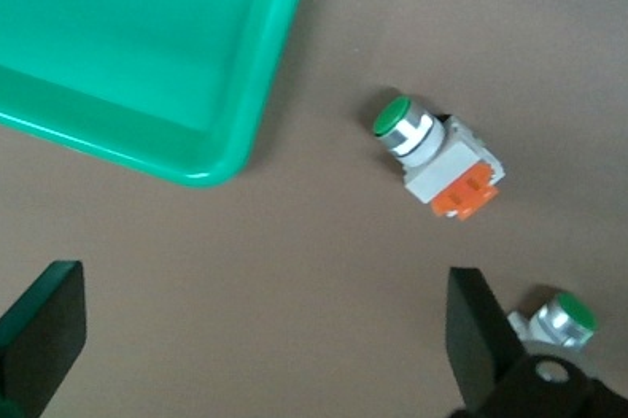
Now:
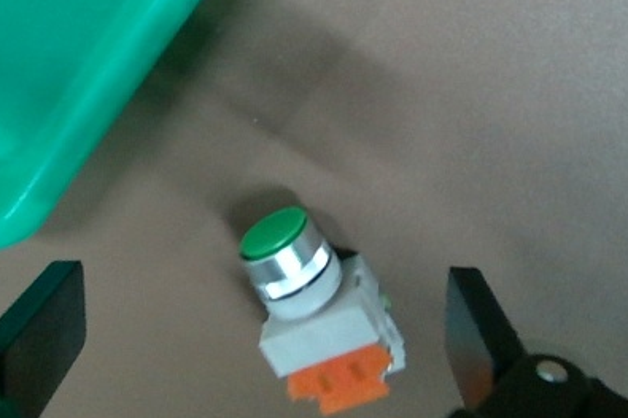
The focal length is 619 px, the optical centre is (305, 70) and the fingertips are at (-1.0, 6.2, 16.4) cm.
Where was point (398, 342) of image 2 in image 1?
[495, 162]
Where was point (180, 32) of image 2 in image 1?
[292, 14]
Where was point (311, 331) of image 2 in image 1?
[435, 167]
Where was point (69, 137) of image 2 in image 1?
[246, 106]
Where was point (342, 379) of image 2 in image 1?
[465, 192]
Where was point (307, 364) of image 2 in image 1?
[440, 189]
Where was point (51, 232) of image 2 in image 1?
[252, 164]
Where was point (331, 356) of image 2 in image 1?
[453, 179]
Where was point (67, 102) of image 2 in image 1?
[237, 82]
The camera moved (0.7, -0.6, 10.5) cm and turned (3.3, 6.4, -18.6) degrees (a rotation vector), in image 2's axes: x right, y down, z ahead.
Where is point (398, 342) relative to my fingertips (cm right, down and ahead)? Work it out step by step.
In image 1: (495, 162)
Lens distortion: small
With the camera's turn undone = (495, 162) rotated by (-3.3, -6.4, 18.6) degrees = (381, 240)
Parallax in y = 240 - 342 = -102 px
Pixels from centre = 240 - 70 = 170 px
Depth = (focal length * move down - pixels from centre * move ahead) / parallax = (619 * (-0.6) - 170 * 10.5) / (-102) = (-371.4 - 1785) / (-102) = -2156.4 / (-102) = 21.1 cm
Right of the camera = (x - centre x) * depth / focal length = (398 - 305) * 21.1 / 619 = 3.2 cm
Down from the camera = (y - centre y) * depth / focal length = (342 - 70) * 21.1 / 619 = 9.3 cm
From the fingertips = (right, down, depth) - fingertips = (3.2, 9.3, 21.1) - (-1.0, 6.2, 16.4) = (4.2, 3.1, 4.7) cm
If I closed now, would that point be between the fingertips? no
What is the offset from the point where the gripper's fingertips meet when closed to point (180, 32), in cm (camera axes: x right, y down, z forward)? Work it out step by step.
In image 1: (292, 14)
Lens distortion: small
With the camera's turn undone = (292, 14) rotated by (-3.3, -6.4, 18.6) degrees = (237, 37)
Parallax in x = 237 - 180 = 57 px
Pixels from centre = 237 - 305 = -68 px
Depth = (focal length * move right - pixels from centre * move ahead) / parallax = (619 * 0.7 - (-68) * 10.5) / 57 = (433.3 - (-714)) / 57 = 1147.3 / 57 = 20.1 cm
Right of the camera = (x - centre x) * depth / focal length = (180 - 305) * 20.1 / 619 = -4.1 cm
Down from the camera = (y - centre y) * depth / focal length = (32 - 70) * 20.1 / 619 = -1.2 cm
From the fingertips = (right, down, depth) - fingertips = (-4.1, -1.2, 20.1) - (-1.0, 6.2, 16.4) = (-3.1, -7.4, 3.7) cm
If I closed now, would that point be between the fingertips? no
